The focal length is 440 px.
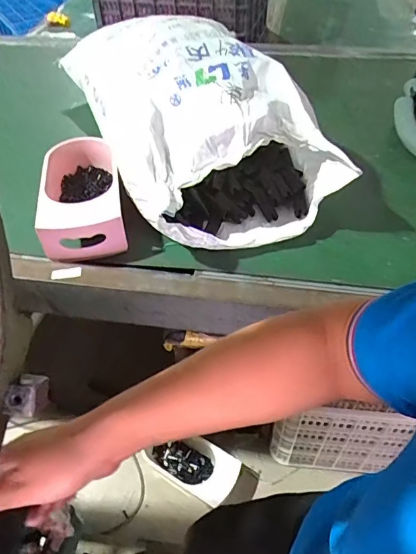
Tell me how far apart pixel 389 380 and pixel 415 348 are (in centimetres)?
3.9

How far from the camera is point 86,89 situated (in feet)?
3.546

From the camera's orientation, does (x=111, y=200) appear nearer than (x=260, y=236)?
Yes

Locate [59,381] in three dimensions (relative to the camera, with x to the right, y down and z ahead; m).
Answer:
(-0.516, 0.364, 1.536)

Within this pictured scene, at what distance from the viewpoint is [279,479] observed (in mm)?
1349

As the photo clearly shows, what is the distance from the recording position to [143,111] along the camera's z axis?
30.99 inches

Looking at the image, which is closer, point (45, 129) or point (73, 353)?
point (45, 129)

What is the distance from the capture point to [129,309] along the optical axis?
0.798 metres

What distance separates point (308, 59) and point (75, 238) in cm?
162.9

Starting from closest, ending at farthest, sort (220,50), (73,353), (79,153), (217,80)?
(217,80), (220,50), (79,153), (73,353)

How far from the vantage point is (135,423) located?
334 mm

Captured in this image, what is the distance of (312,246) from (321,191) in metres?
0.105

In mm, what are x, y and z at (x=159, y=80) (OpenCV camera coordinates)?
(-86, -347, 783)

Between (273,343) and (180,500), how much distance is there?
1.075m

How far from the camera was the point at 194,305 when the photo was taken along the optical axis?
75.4 centimetres

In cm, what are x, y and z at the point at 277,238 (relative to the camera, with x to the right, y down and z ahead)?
(13.2, -7.3, 84.2)

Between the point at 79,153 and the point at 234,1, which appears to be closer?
the point at 79,153

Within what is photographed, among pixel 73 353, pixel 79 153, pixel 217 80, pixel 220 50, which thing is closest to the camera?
pixel 217 80

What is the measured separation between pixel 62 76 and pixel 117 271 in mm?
917

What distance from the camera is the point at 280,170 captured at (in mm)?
968

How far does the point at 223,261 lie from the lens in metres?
0.823

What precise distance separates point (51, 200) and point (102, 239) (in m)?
0.117

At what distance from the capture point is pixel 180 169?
78.6 cm
